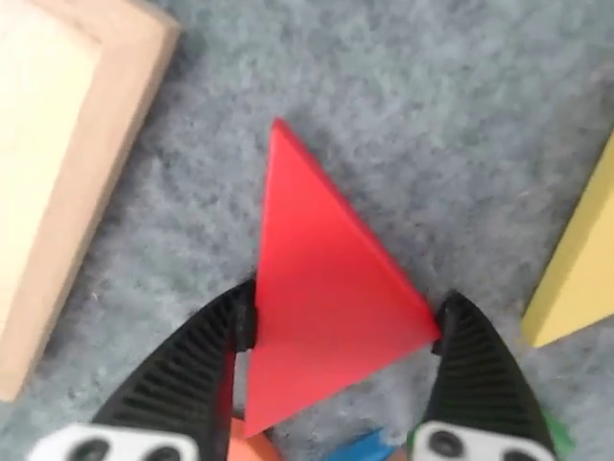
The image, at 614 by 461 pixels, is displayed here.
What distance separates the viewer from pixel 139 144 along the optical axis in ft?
0.33

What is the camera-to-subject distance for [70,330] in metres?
0.13

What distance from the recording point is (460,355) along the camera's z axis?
9.7 cm

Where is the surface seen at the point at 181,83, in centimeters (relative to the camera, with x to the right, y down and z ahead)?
(-2.9, -3.2, 9.5)

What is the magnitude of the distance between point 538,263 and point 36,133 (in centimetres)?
12.6

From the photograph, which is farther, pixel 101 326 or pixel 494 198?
pixel 101 326

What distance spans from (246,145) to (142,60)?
0.03 m

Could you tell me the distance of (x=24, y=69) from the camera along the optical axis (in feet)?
0.30

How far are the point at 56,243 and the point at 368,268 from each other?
0.08 meters

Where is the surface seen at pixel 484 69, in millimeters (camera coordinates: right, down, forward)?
(35, -34, 91)

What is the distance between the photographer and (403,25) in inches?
3.45

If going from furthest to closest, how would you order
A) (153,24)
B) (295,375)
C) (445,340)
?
(295,375)
(445,340)
(153,24)

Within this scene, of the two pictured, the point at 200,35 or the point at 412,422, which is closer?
the point at 200,35

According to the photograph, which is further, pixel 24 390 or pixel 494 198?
pixel 24 390

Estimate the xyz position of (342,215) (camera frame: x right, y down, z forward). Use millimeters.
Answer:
(6, -4, 103)

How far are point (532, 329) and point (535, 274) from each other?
16mm

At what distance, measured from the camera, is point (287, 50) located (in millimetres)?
91

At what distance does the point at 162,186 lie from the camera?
0.11m

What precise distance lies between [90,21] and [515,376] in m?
0.11

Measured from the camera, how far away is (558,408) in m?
0.14

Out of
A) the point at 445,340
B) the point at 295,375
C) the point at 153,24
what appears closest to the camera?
the point at 153,24

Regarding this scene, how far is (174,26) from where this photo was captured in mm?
84

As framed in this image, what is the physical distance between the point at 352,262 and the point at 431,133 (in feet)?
0.12
